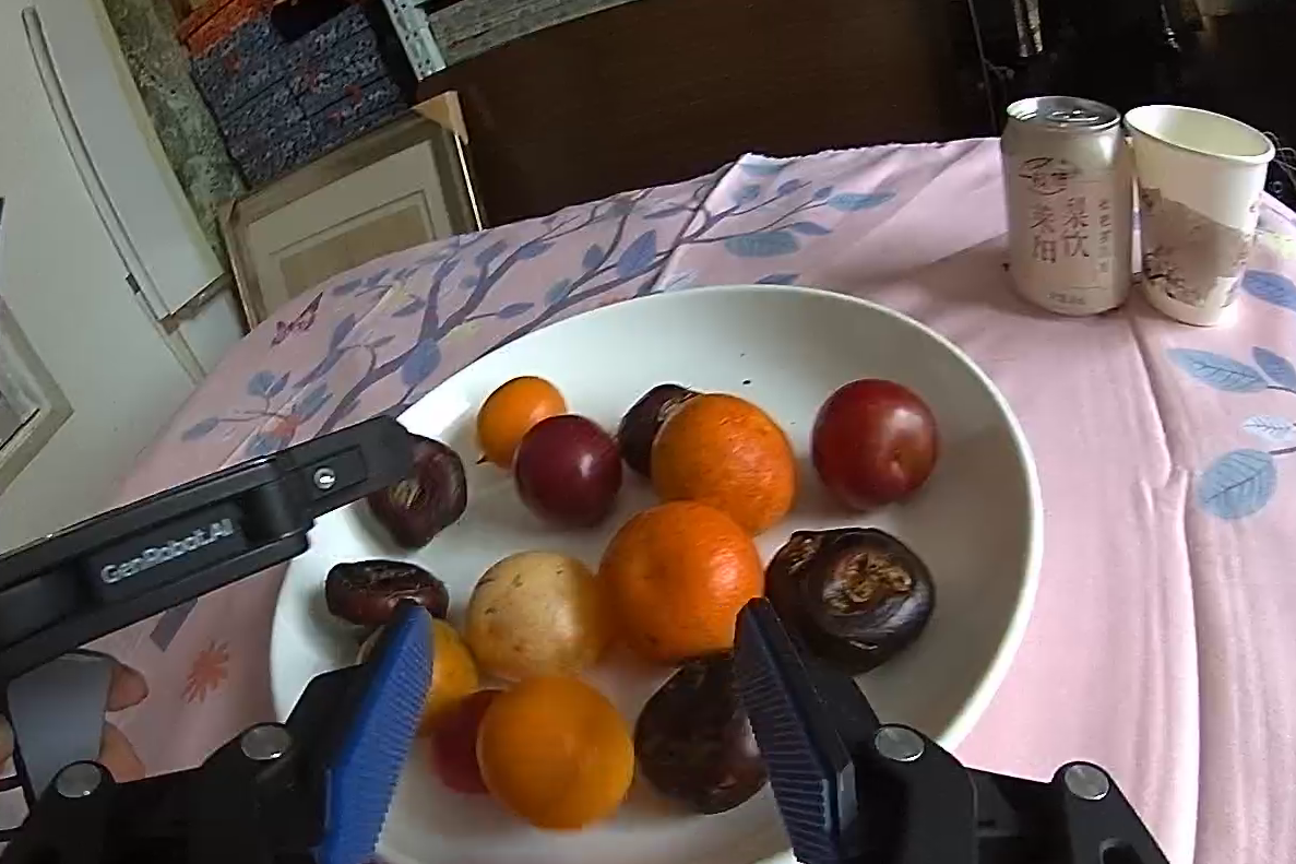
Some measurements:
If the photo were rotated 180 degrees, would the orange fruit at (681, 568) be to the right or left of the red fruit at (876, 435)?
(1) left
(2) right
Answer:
(2)
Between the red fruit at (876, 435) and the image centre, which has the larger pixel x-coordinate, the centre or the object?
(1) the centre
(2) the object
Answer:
(2)
